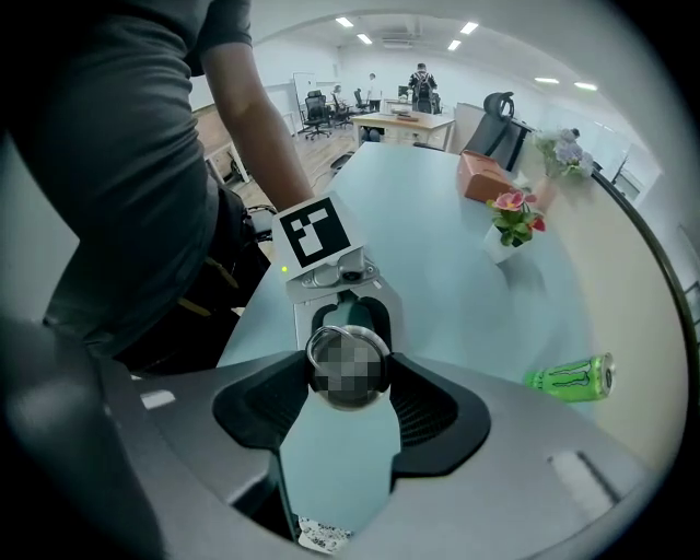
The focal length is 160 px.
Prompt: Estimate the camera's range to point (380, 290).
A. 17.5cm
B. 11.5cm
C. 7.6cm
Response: A. 17.5cm

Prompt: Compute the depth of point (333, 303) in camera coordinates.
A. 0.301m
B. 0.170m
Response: B. 0.170m

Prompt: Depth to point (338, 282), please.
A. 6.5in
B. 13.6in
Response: A. 6.5in

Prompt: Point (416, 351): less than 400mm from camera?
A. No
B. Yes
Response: B. Yes

